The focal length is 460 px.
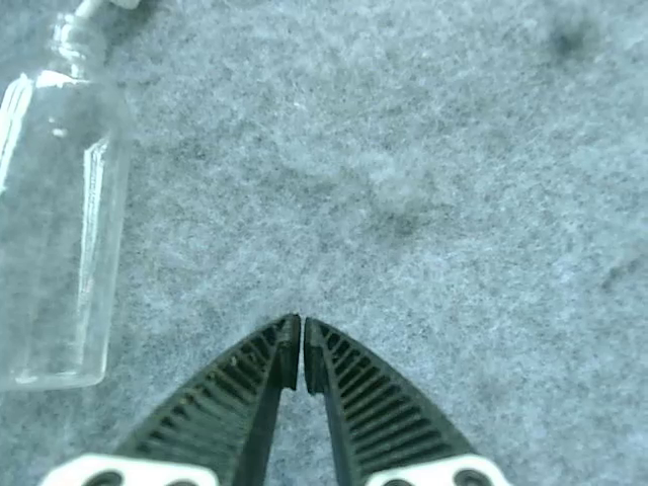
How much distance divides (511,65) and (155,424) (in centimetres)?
15.3

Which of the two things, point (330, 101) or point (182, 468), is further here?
point (330, 101)

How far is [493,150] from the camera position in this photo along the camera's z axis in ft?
0.500

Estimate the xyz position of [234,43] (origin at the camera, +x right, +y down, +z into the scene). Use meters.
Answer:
(-0.037, -0.072, 0.166)

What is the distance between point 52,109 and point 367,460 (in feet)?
0.435

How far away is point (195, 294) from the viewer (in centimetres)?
14.7

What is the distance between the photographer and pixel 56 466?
13.8 centimetres

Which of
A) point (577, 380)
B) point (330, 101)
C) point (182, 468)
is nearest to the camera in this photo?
point (182, 468)

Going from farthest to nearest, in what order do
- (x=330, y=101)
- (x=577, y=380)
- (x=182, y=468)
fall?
(x=330, y=101) > (x=577, y=380) > (x=182, y=468)

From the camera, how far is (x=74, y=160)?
159 millimetres

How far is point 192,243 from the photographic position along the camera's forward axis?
15.1 cm

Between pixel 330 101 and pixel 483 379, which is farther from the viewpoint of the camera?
pixel 330 101

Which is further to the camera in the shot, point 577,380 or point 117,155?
point 117,155

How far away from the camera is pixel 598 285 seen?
0.142 meters

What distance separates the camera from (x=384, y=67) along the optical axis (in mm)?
160

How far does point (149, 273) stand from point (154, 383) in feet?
0.113

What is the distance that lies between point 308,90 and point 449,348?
0.321 ft

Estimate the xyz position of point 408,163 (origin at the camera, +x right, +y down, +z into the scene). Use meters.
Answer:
(0.024, -0.027, 0.152)

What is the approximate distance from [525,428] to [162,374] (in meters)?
0.110

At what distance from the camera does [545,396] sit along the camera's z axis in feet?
0.443

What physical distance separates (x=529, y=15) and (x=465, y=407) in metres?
0.135

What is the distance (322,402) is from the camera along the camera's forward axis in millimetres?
138

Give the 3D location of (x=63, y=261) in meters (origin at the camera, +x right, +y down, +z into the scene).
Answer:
(-0.090, 0.006, 0.151)
